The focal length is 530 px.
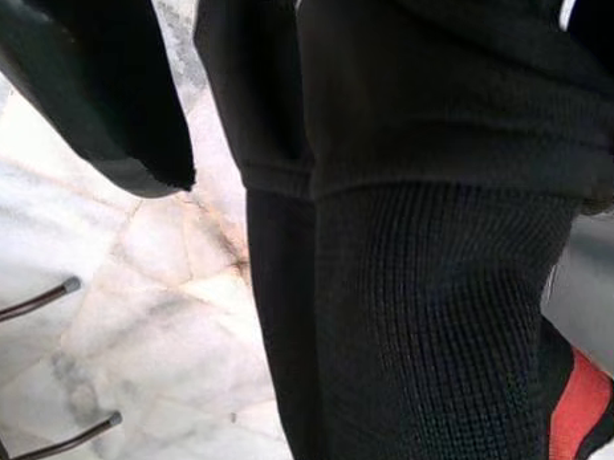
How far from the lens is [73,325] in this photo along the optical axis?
1.050m

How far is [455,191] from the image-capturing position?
0.064 meters

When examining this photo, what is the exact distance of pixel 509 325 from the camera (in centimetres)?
6.8

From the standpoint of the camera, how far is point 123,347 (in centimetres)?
108.9

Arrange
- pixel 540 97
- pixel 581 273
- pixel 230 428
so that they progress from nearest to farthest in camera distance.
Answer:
pixel 540 97 → pixel 581 273 → pixel 230 428

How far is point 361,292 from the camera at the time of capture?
0.231 ft

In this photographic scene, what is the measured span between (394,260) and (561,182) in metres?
0.023

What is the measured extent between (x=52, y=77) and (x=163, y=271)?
95.8 centimetres

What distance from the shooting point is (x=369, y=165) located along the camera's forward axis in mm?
70

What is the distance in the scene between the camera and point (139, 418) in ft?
3.987

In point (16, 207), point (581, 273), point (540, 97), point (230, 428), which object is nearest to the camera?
point (540, 97)

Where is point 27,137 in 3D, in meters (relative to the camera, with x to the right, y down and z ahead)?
(-0.440, -0.146, 0.837)

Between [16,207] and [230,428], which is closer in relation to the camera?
[16,207]

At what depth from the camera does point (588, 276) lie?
10.70 inches

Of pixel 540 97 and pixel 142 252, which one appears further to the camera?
pixel 142 252

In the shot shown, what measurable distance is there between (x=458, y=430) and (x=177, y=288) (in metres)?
0.985

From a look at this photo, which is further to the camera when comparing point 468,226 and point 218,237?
point 218,237

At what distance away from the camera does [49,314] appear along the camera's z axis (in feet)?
3.385

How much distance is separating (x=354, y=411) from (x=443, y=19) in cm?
5.4

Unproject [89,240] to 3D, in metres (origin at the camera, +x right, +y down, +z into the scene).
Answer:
(-0.385, 0.019, 0.944)

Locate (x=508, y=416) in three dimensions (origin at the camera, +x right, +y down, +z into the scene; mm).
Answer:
(26, 24, 67)
